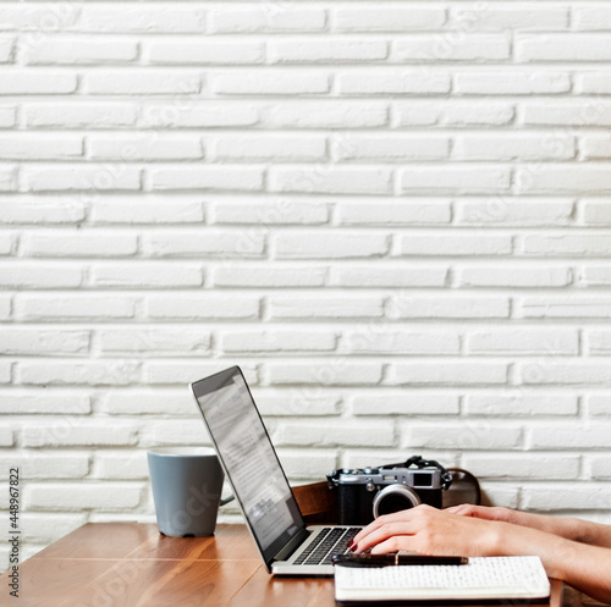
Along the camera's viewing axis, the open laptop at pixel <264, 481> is 145.0 centimeters out.
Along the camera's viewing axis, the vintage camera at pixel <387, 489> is 149.4 centimeters out.
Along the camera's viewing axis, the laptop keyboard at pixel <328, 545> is 142.8 centimeters out.
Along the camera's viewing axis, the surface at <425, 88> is 164.3 centimeters out.
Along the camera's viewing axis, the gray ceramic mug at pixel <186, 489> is 152.8 centimeters out.
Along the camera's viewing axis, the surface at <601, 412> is 163.5 centimeters out.
